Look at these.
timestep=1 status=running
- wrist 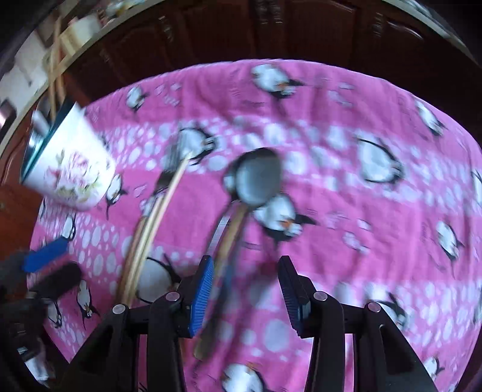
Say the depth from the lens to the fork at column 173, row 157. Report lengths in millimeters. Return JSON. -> {"result_mm": 187}
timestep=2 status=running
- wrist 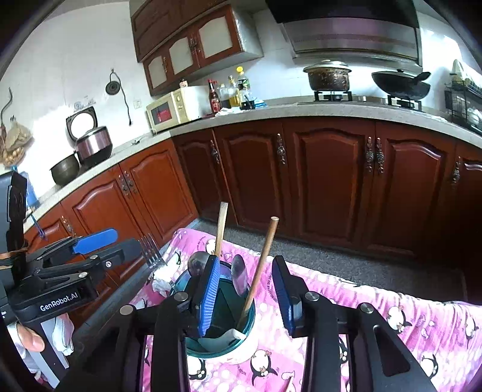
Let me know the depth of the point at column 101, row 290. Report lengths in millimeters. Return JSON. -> {"result_mm": 883}
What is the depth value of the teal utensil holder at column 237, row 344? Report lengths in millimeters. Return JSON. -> {"result_mm": 165}
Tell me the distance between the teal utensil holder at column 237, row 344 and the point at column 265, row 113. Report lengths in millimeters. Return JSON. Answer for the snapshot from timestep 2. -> {"result_mm": 818}
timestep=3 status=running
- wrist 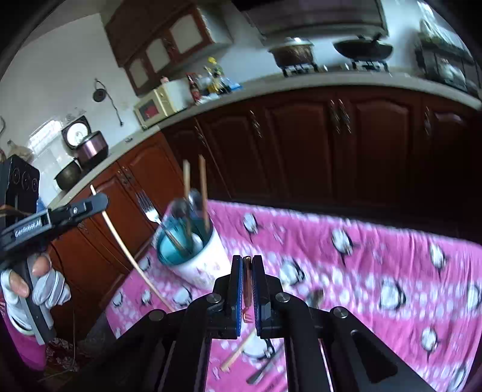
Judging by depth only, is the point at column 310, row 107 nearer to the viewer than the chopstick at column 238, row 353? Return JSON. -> {"result": false}
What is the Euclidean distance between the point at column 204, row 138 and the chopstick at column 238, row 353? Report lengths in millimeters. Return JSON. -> {"result_mm": 1142}
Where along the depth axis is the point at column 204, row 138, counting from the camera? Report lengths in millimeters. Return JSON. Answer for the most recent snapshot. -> {"result_mm": 1106}
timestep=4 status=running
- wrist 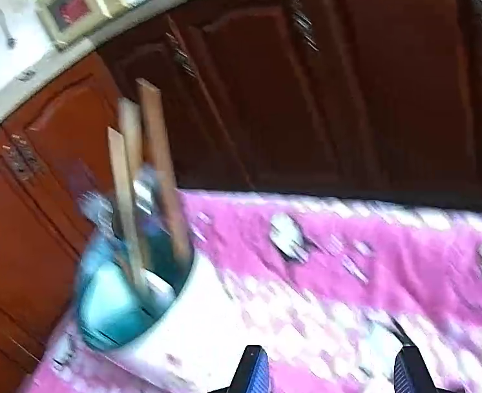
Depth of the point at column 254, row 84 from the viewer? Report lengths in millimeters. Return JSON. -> {"result_mm": 1077}
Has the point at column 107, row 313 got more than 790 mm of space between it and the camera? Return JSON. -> {"result": false}
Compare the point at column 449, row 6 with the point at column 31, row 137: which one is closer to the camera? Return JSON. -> {"result": "point at column 449, row 6"}
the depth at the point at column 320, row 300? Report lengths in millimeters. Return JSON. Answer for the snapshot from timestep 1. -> {"result_mm": 74}
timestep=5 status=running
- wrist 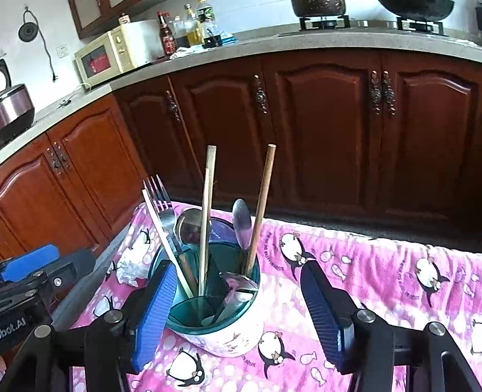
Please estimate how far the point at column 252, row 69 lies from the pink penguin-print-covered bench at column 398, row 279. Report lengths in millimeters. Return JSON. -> {"result_mm": 790}
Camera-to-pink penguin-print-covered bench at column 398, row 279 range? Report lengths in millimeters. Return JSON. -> {"result_mm": 267}
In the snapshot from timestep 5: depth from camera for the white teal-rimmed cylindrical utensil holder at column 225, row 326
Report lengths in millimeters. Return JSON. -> {"result_mm": 206}
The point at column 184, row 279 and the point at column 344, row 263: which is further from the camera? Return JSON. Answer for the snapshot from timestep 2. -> {"result": "point at column 344, row 263"}
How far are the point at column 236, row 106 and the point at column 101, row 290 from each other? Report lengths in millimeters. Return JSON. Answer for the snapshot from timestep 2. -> {"result_mm": 1501}
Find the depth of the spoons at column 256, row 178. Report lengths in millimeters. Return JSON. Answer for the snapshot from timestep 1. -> {"result_mm": 159}
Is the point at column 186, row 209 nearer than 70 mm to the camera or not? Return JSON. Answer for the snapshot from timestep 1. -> {"result": false}
